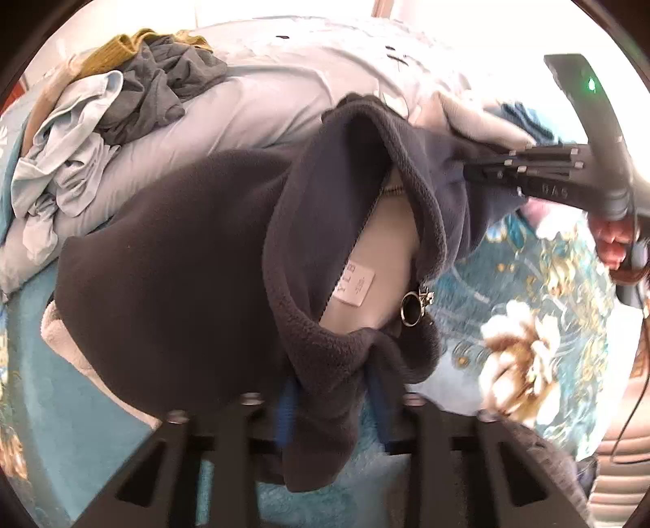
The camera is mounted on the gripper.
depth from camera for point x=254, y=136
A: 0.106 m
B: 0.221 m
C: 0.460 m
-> B
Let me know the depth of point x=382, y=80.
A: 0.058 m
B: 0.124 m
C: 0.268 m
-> C
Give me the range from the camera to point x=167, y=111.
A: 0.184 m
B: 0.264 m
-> A
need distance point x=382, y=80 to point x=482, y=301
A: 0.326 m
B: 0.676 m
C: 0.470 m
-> A
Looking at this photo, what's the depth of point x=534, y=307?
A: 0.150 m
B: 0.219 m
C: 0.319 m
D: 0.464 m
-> B
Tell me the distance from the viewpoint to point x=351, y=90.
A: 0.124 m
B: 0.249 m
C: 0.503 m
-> B
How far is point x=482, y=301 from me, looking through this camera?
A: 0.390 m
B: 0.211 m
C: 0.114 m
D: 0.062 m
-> B
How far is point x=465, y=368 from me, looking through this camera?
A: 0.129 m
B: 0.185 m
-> B
